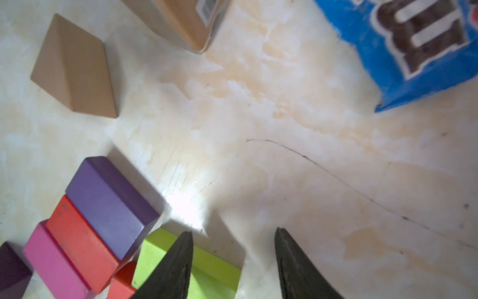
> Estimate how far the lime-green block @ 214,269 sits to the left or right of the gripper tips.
Left: 0.012 m.
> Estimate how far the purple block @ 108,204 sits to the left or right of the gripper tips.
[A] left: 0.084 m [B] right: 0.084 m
[A]
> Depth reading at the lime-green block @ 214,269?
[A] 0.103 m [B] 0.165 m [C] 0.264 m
[A]
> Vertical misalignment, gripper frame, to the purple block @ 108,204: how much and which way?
Up: 0.004 m.
